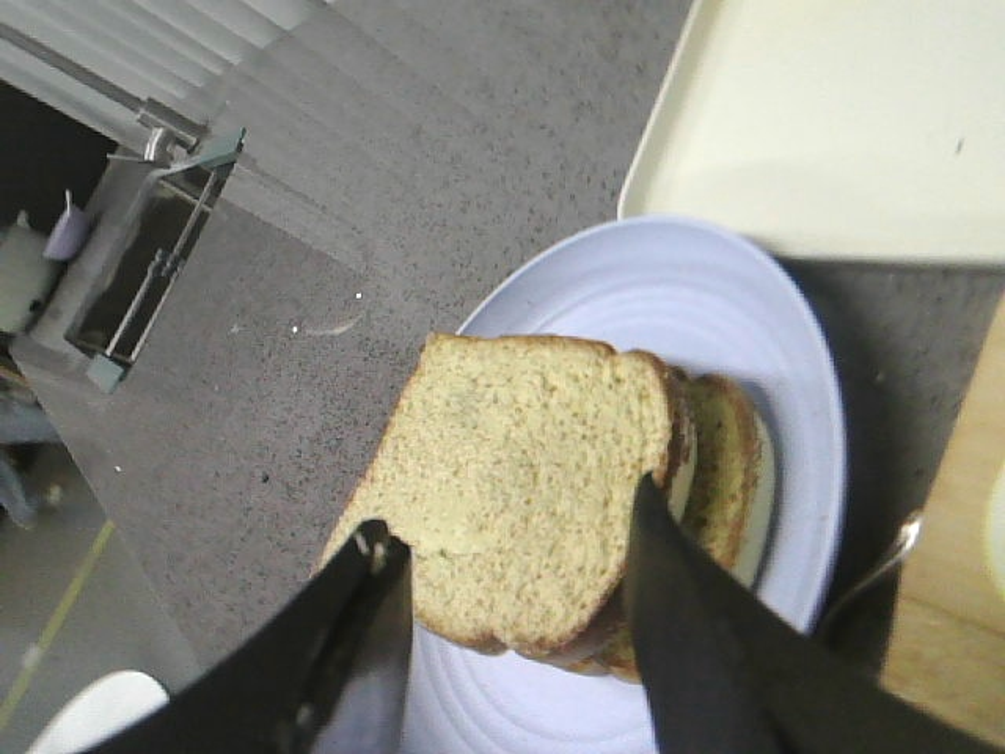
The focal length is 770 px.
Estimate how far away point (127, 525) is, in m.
0.680
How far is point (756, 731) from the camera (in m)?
0.063
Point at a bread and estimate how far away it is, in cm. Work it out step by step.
Pixel: (522, 440)
Endpoints: (448, 638), (595, 341)
Apparent span = sqrt((595 - 448)^2 + (638 - 341)^2) = 331 px
True span: about 10.9 cm
Depth = focal length * true span / apparent span = 770 * 10.9 / 331 = 25.4 cm
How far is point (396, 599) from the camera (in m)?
0.105
